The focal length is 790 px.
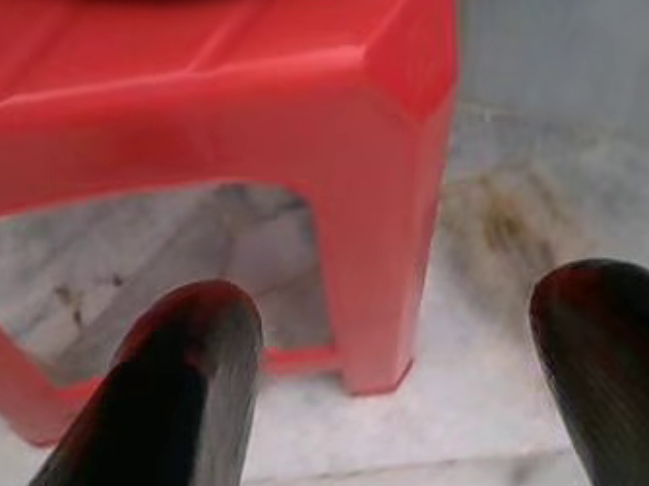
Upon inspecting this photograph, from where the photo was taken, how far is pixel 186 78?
24.7 cm

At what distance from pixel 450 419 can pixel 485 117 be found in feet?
0.940

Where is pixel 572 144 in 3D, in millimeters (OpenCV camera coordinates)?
(228, -89, 745)

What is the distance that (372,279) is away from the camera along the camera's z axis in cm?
41.3

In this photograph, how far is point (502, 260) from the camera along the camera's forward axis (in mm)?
695

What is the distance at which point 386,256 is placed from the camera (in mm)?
385

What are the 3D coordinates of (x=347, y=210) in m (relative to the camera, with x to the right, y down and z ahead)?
(0.010, -0.013, 0.323)

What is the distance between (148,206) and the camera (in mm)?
702

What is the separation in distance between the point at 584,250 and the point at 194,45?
533 mm

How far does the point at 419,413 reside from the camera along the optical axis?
0.646 meters

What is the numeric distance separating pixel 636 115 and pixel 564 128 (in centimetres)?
7.1

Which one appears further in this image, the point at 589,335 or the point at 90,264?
the point at 90,264

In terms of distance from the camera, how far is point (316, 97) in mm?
254

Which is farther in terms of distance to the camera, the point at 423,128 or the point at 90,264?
the point at 90,264

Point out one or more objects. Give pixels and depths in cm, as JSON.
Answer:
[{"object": "stool", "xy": [47, 82], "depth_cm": 24.4}]

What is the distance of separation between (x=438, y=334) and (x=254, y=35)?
0.459 metres

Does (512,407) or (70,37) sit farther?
(512,407)

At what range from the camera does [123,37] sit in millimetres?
248
